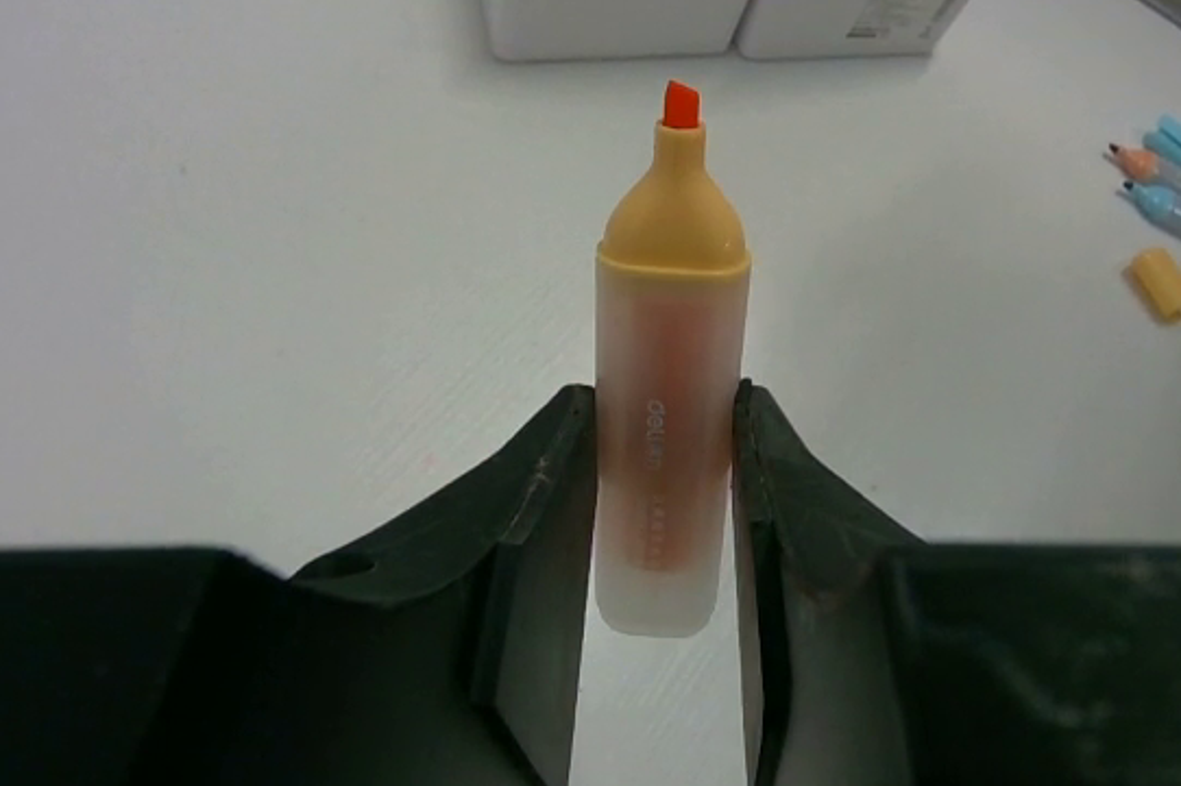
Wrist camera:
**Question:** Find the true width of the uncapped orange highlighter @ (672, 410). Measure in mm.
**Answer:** about 23 mm

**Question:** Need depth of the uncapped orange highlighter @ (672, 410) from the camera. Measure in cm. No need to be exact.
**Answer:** about 14 cm

